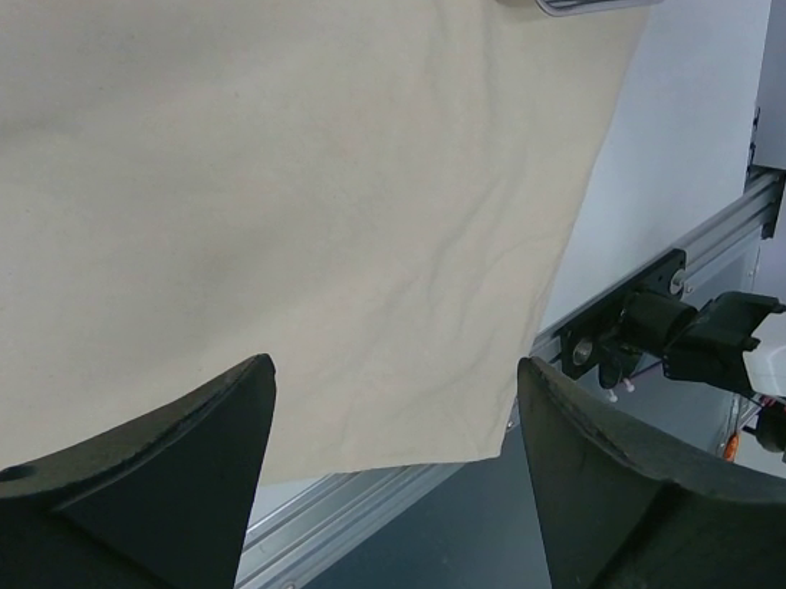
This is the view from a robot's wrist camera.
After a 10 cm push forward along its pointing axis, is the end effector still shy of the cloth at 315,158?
yes
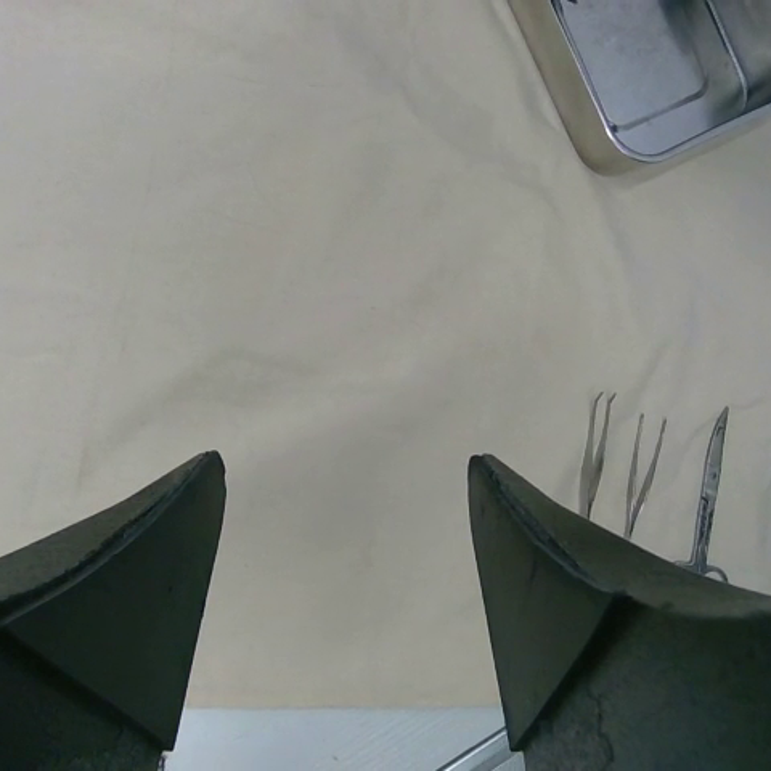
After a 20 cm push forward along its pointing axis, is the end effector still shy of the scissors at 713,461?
no
